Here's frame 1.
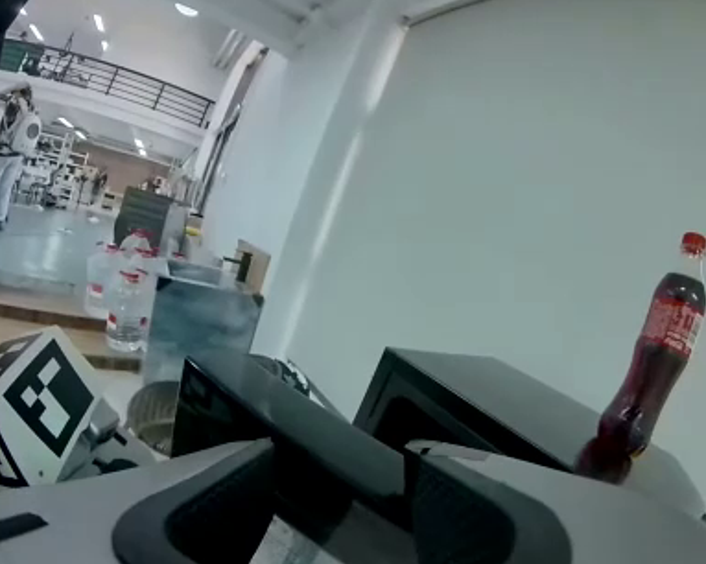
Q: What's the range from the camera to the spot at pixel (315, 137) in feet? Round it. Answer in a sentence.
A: From the lens, the spot at pixel (315, 137) is about 4 ft away.
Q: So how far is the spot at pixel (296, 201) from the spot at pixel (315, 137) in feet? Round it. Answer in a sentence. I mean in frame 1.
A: The distance from the spot at pixel (296, 201) to the spot at pixel (315, 137) is 1 ft.
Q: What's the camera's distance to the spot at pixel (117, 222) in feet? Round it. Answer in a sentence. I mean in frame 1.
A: Measured from the camera, the spot at pixel (117, 222) is 6 ft away.
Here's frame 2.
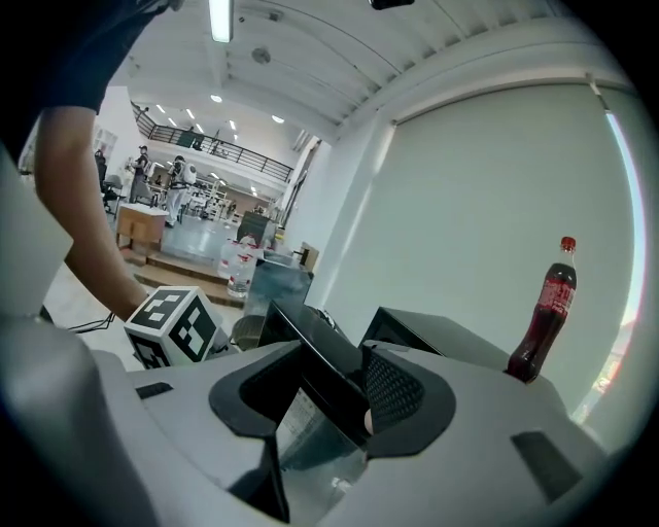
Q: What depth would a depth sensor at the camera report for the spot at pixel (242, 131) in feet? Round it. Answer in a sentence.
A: From the lens, the spot at pixel (242, 131) is about 13 ft away.
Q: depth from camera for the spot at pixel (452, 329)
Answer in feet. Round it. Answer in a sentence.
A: From the look of it, the spot at pixel (452, 329) is 1 ft from the camera.
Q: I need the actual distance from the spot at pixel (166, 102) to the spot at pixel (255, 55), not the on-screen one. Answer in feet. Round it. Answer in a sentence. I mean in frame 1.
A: The distance separating the spot at pixel (166, 102) and the spot at pixel (255, 55) is roughly 7 ft.
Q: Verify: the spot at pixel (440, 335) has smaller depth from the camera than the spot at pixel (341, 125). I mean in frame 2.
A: Yes.
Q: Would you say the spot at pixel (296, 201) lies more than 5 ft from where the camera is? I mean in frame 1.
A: No.
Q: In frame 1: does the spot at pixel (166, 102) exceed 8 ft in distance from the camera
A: Yes.
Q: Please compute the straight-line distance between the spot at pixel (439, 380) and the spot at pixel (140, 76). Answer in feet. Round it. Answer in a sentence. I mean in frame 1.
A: The spot at pixel (439, 380) and the spot at pixel (140, 76) sit about 24 ft from each other.
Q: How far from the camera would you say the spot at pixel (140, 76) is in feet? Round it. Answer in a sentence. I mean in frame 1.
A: In camera coordinates, the spot at pixel (140, 76) has a depth of 14 ft.
